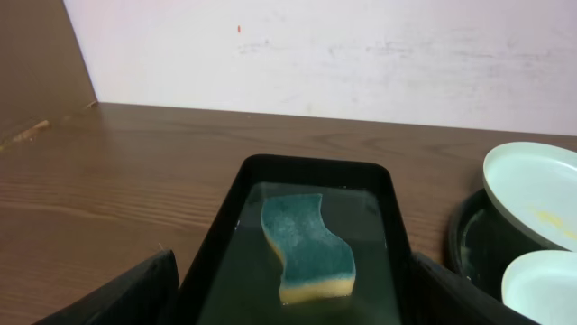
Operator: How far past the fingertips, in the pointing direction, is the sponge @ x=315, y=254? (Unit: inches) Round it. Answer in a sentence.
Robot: Projected onto the approach axis, the distance from the fingertips to the sponge @ x=315, y=254 comes to 5in.
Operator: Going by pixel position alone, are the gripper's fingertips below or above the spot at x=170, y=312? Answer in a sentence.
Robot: In the photo, the gripper's fingertips are above the spot at x=170, y=312.
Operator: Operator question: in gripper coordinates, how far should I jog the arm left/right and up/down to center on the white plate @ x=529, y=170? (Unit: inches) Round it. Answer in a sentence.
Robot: The in-plane displacement from the gripper axis to the white plate @ x=529, y=170 amounts to 13in right and 4in down.
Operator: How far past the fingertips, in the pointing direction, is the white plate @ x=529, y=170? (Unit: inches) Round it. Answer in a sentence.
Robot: Projected onto the approach axis, the distance from the fingertips to the white plate @ x=529, y=170 comes to 11in.
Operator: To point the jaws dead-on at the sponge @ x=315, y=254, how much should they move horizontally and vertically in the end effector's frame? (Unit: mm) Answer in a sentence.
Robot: To center the sponge @ x=315, y=254 on the tool axis, the gripper moves 24mm right and 119mm down.
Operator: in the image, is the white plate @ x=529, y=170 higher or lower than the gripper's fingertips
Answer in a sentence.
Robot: In the image, the white plate @ x=529, y=170 appears higher than the gripper's fingertips.
